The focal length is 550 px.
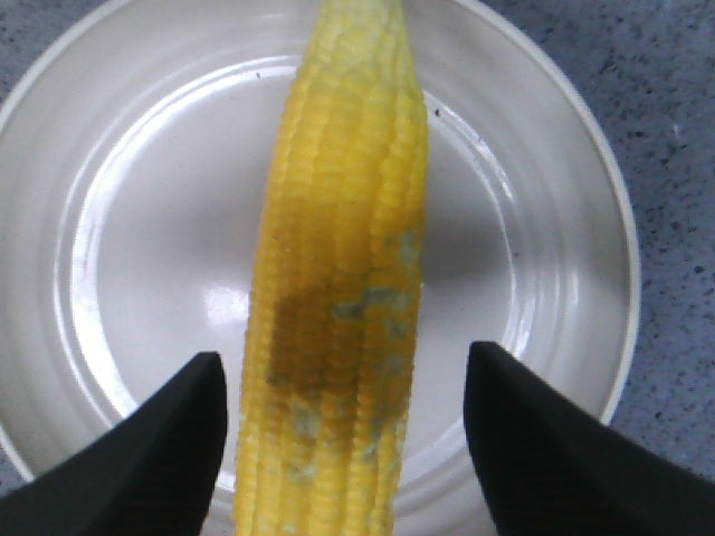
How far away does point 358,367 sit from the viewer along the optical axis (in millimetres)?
123

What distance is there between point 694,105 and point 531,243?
66mm

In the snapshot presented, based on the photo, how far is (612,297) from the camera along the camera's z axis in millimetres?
163

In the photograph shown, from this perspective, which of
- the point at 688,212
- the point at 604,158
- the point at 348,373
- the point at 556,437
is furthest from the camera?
the point at 688,212

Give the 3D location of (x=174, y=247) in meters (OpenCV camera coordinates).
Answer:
(-0.054, 0.001, 0.175)

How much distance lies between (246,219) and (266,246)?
46 millimetres

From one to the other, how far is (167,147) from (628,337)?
147 millimetres

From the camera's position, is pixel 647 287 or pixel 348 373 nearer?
pixel 348 373

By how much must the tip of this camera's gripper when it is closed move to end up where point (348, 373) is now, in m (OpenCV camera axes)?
(0.001, -0.001, 0.003)

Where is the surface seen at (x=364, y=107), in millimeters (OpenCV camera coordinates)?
(5, -31, 124)

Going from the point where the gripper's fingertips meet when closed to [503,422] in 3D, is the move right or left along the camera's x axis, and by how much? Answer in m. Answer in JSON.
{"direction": "right", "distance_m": 0.028}

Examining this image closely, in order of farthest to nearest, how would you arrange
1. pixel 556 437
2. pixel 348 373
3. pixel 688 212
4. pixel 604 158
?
pixel 688 212
pixel 604 158
pixel 348 373
pixel 556 437

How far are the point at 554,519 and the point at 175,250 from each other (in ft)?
0.434

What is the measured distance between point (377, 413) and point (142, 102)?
0.365 feet

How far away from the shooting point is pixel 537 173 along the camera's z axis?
0.551 ft

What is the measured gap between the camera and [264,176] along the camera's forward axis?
17.1cm

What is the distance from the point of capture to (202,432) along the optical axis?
0.098 meters

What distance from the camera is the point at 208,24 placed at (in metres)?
0.157

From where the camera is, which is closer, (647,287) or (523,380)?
(523,380)

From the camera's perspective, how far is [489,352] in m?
0.111

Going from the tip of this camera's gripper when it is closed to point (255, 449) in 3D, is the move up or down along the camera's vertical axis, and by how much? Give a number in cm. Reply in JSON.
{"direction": "down", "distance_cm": 2.0}

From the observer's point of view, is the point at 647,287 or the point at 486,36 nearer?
the point at 486,36

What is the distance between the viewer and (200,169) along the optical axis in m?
0.170

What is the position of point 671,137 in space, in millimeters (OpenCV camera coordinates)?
(103, -34, 176)

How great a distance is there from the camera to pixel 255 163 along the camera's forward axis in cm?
17.0

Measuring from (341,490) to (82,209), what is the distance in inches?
4.40

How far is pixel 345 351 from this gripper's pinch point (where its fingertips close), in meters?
0.007
